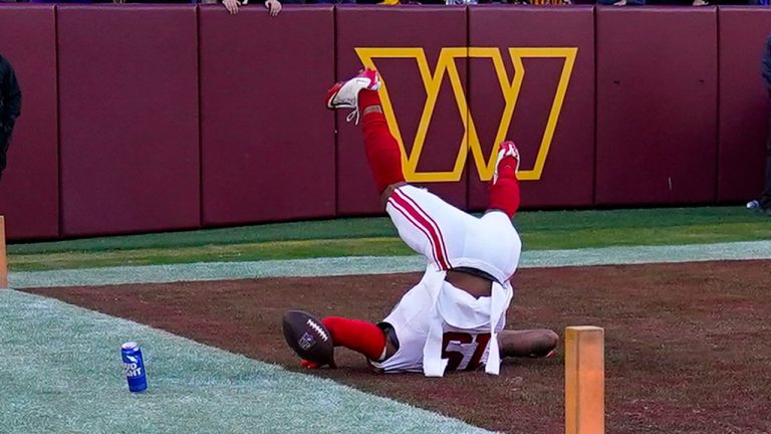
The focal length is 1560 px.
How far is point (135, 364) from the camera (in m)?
6.379
